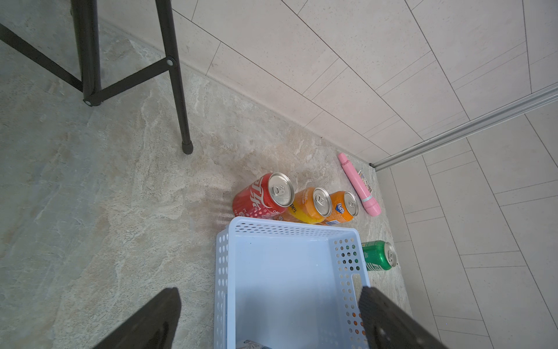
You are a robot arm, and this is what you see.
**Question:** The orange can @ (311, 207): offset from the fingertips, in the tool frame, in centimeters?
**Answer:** Right by 7.0 centimeters, down by 10.3 centimeters, forward by 22.4 centimeters

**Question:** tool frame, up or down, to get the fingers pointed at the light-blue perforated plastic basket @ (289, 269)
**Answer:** Down

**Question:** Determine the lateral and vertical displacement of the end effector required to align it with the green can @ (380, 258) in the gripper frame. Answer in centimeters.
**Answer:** Right by 24.8 centimeters, down by 25.2 centimeters

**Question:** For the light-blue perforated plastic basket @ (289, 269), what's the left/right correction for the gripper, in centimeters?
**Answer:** Right by 3.8 centimeters

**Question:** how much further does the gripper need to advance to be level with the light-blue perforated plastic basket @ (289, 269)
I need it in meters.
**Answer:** 0.219 meters

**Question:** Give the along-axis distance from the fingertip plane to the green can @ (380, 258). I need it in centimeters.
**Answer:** 25.7 centimeters

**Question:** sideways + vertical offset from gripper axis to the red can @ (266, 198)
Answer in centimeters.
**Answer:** Left by 0.7 centimeters, down by 6.2 centimeters

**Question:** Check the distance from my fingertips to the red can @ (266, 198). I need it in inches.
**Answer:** 7.8 inches

